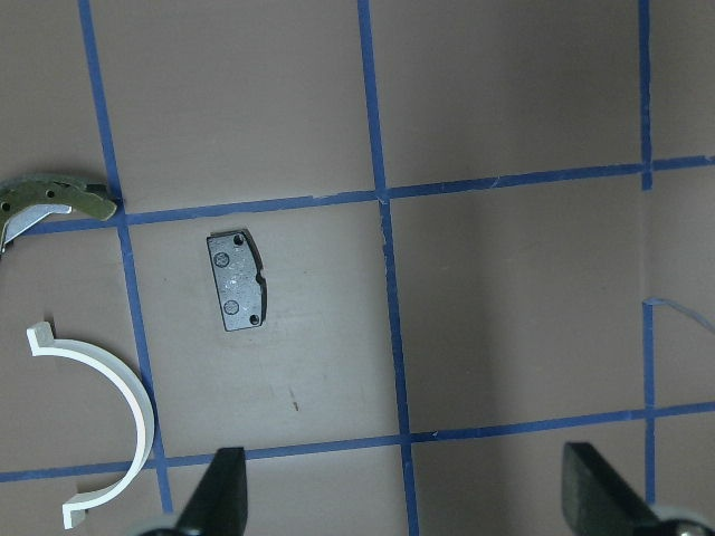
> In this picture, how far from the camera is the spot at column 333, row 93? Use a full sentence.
The photo places the spot at column 333, row 93 at a depth of 456 mm.
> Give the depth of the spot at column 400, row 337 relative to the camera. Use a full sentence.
Along the camera's viewing axis, the spot at column 400, row 337 is 490 mm out.
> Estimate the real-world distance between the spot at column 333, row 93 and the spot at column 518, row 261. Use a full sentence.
The straight-line distance between the spot at column 333, row 93 and the spot at column 518, row 261 is 228 mm.
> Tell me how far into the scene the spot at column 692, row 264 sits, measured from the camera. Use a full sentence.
The photo places the spot at column 692, row 264 at a depth of 484 mm.
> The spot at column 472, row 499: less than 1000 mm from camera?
Yes.
